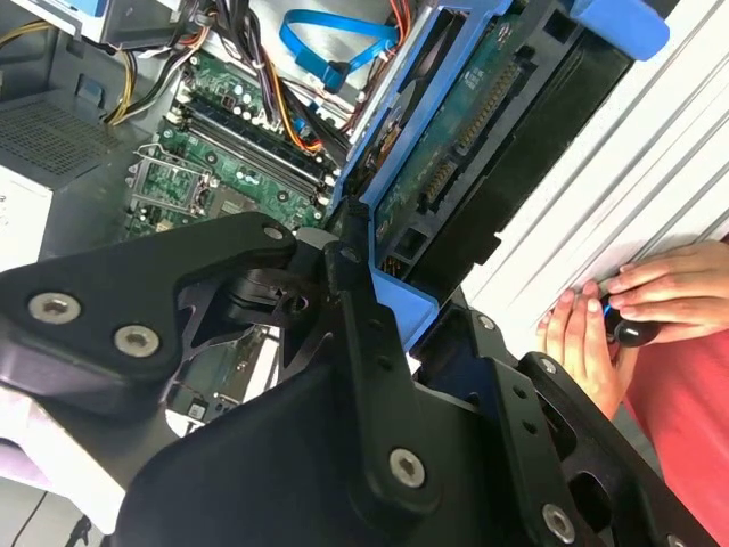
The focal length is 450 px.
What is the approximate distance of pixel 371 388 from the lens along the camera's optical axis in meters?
0.075

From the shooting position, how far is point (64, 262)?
74 mm

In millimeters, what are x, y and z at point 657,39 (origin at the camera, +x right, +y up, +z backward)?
(59, 46, -89)

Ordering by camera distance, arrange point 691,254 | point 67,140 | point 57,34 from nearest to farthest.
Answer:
point 67,140 < point 57,34 < point 691,254

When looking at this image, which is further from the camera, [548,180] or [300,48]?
[548,180]

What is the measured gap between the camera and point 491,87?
10.4 cm

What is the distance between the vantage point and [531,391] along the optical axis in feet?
0.317

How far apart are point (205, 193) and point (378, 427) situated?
419 millimetres

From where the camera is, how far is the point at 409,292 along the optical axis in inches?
4.89

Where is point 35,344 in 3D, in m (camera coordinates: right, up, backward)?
(-0.044, -0.010, -0.061)

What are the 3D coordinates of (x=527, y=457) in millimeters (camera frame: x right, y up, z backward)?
(29, -33, -78)

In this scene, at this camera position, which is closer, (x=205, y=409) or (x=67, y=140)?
(x=67, y=140)

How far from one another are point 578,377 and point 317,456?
501 millimetres

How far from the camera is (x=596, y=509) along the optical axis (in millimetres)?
94

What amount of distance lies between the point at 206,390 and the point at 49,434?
379 millimetres

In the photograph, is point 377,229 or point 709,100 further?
point 709,100

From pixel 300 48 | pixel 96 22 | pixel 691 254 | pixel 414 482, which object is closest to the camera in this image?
pixel 414 482

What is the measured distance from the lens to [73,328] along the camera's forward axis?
65mm

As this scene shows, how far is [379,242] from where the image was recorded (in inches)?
5.27

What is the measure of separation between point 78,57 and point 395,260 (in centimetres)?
42.1

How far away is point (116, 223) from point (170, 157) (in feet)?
0.317

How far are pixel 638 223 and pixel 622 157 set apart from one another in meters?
0.076

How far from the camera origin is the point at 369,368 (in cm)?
7.9
